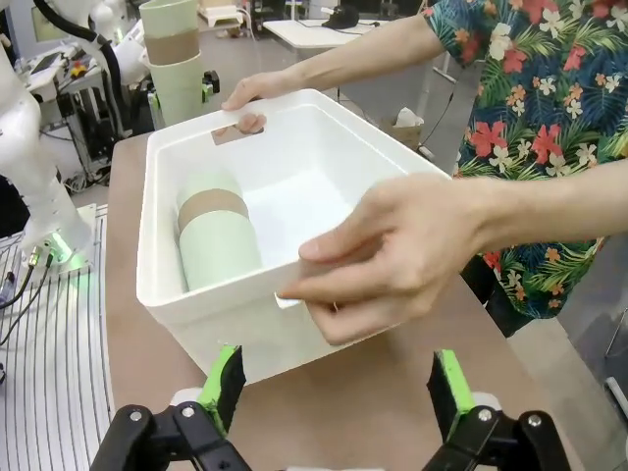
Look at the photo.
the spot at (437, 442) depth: 0.40 m
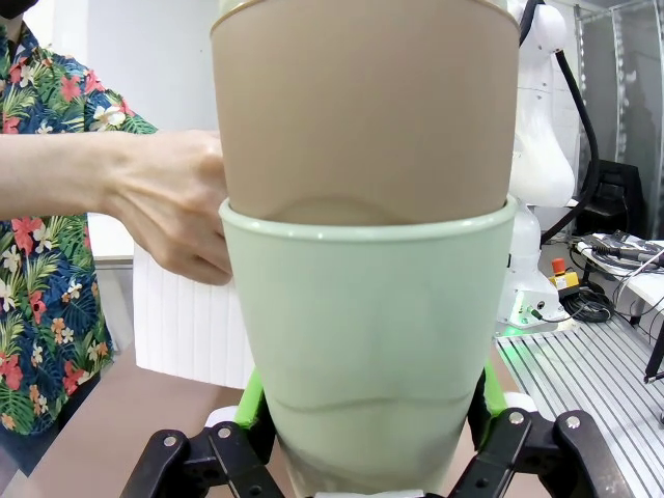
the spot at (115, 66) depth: 1.69 m
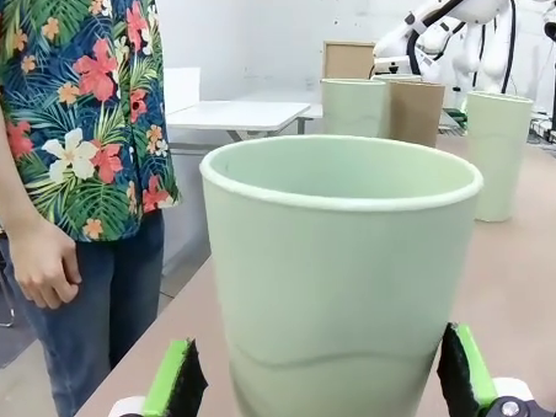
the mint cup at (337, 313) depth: 0.10 m
